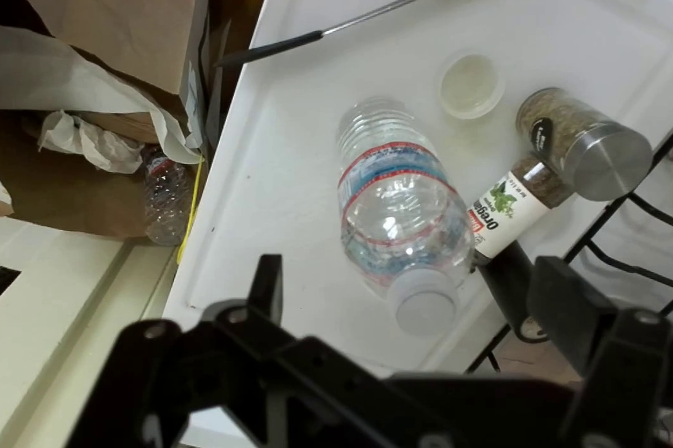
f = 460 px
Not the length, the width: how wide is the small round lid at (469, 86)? 1.8 inches
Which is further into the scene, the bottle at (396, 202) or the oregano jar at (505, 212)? The oregano jar
